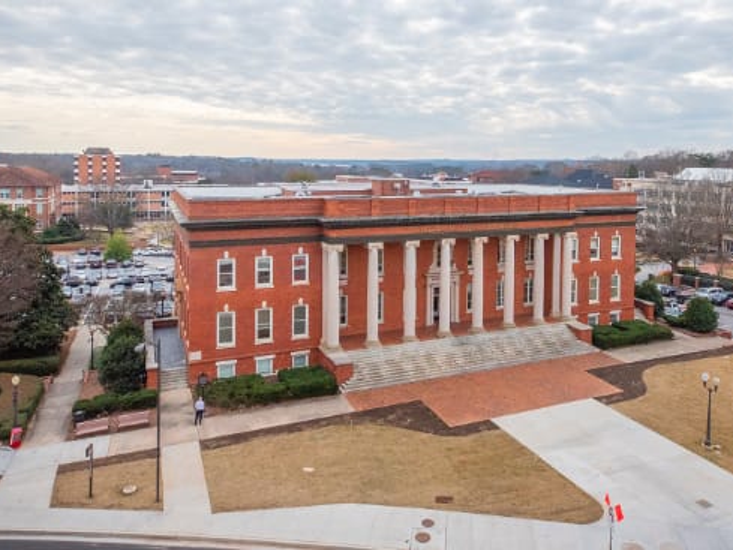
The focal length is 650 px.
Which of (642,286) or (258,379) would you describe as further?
(642,286)

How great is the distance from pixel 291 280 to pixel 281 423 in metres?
9.00

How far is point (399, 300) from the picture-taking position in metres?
40.0

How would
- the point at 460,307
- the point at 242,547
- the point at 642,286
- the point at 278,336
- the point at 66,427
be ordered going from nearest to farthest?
1. the point at 242,547
2. the point at 66,427
3. the point at 278,336
4. the point at 460,307
5. the point at 642,286

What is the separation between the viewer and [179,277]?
144 feet

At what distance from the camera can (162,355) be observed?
38.1 metres

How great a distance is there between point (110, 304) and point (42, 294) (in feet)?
24.2

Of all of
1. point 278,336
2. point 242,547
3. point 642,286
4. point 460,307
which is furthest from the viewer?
point 642,286

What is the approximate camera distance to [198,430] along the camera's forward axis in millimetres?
29061

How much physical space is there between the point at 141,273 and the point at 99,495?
59.4 m

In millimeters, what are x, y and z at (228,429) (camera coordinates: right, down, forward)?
(-6144, 6889, 29215)

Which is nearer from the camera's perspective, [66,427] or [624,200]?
[66,427]

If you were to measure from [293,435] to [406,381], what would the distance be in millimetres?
8673

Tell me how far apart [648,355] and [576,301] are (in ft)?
21.9

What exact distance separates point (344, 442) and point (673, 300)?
43.5 m

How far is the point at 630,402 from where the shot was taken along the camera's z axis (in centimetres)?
3207

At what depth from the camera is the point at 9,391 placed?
33.1m

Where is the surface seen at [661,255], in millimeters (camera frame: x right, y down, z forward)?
(34522, -2278, 75770)

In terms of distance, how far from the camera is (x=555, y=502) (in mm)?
22037

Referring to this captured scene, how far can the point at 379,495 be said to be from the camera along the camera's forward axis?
74.9 ft

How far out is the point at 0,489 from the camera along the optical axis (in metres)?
23.3

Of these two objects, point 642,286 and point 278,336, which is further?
point 642,286

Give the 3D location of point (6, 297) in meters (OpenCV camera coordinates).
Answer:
(-19.21, 1.20, 35.15)
